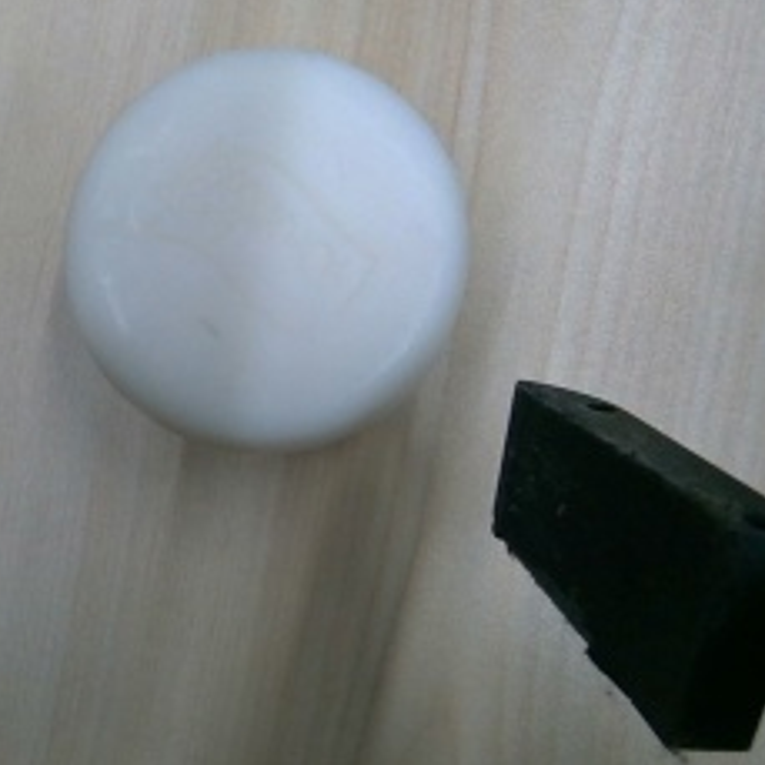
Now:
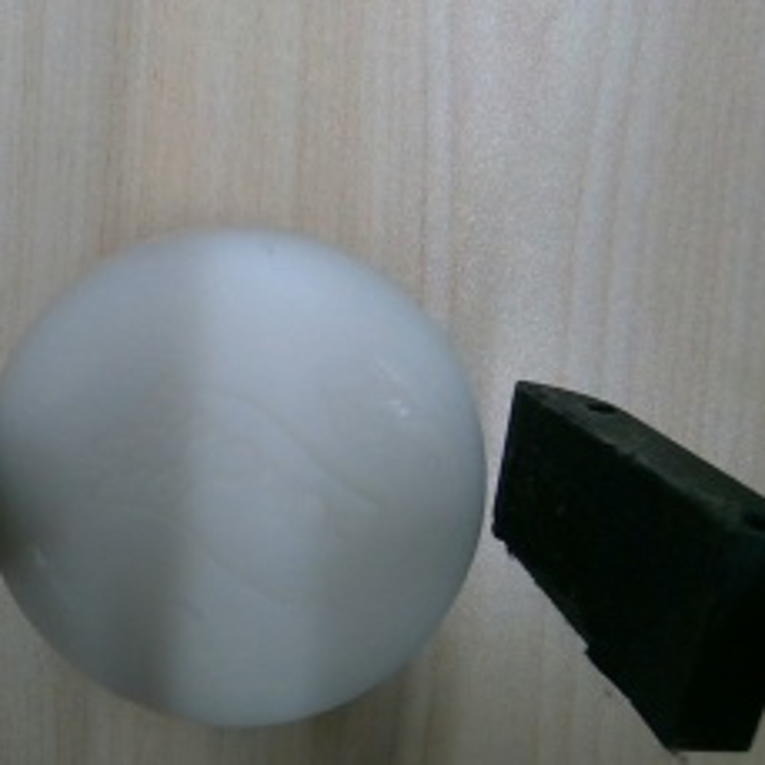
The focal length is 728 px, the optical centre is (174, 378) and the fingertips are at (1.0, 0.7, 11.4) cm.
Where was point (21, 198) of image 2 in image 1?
[130, 67]
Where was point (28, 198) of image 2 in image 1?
[135, 68]
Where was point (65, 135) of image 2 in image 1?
[172, 21]
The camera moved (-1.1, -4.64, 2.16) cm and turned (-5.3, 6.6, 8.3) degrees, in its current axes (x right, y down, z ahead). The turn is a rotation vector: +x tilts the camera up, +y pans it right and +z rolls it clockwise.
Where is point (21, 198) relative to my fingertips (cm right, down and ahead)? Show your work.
Match in image 1: (130, 67)
Lens distortion: small
Without the rotation = (130, 67) rotated by (5.3, -6.6, -8.3) degrees = (-12, -6)
Disparity in y = -6 - 198 = -204 px
Pixels from centre = -6 - 378 = -384 px
Depth = (focal length × move down - pixels from centre × move ahead) / disparity = (728 × (-4.64) - (-384) × 2.16) / (-204) = (-3377.92 - (-829.44)) / (-204) = -2548.48 / (-204) = 12.5 cm
Right of the camera = (x - centre x) × depth / focal length = (21 - 174) × 12.5 / 728 = -2.6 cm
Down from the camera = (y - centre y) × depth / focal length = (198 - 378) × 12.5 / 728 = -3.1 cm
Offset = (right, down, depth) - fingertips = (-2.6, -3.1, 12.5) - (1.0, 0.7, 11.4) = (-3.6, -3.8, 1.1) cm
Between the fingers? no
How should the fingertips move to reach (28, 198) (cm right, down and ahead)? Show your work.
Match in image 1: (135, 68)
Lens distortion: small
Without the rotation = (135, 68) rotated by (5.3, -6.6, -8.3) degrees = (-6, -5)
Disparity in y = -5 - 198 = -203 px
Pixels from centre = -5 - 378 = -383 px
Depth = (focal length × move down - pixels from centre × move ahead) / disparity = (728 × (-4.64) - (-383) × 2.16) / (-203) = (-3377.92 - (-827.28)) / (-203) = -2550.64 / (-203) = 12.6 cm
Right of the camera = (x - centre x) × depth / focal length = (28 - 174) × 12.6 / 728 = -2.5 cm
Down from the camera = (y - centre y) × depth / focal length = (198 - 378) × 12.6 / 728 = -3.1 cm
Offset = (right, down, depth) - fingertips = (-2.5, -3.1, 12.6) - (1.0, 0.7, 11.4) = (-3.5, -3.8, 1.2) cm
Between the fingers? no
